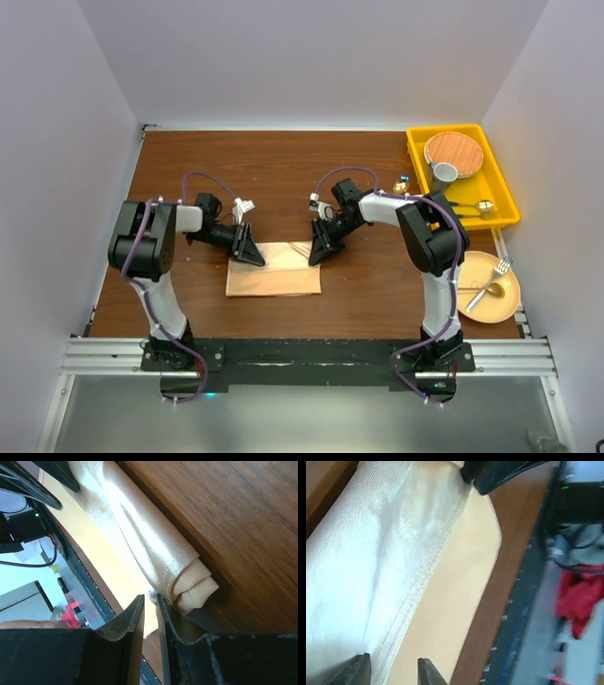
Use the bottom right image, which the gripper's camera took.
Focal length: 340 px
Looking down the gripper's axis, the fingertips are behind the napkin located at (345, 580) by 0.6 inches.
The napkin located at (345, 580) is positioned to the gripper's left.
